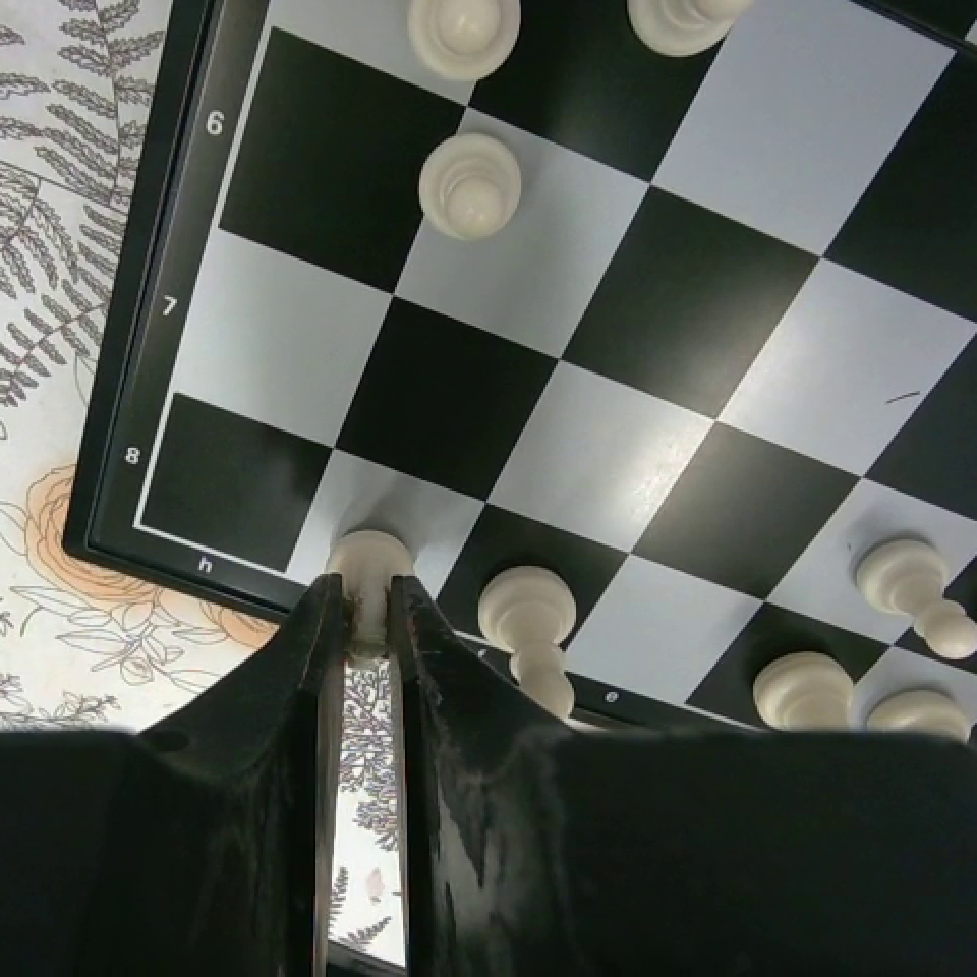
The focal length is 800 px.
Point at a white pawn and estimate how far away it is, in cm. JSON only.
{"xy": [471, 182], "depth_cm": 10.8}
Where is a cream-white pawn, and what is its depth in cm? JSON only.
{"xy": [678, 29], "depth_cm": 11.1}
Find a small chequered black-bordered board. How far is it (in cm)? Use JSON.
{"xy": [719, 371], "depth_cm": 14.0}
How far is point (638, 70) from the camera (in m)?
0.12
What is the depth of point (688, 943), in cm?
2.9
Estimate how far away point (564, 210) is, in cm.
12.8
